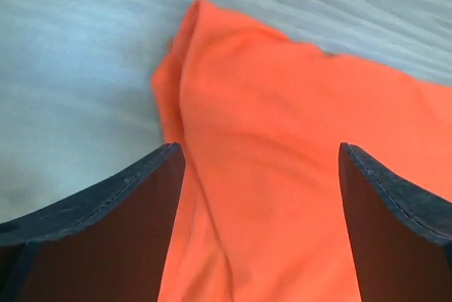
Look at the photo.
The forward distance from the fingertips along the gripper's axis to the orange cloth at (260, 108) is 7 cm.
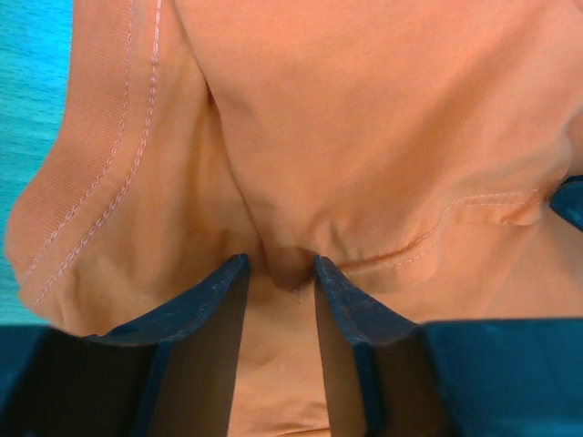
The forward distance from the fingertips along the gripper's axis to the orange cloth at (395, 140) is 3 cm.
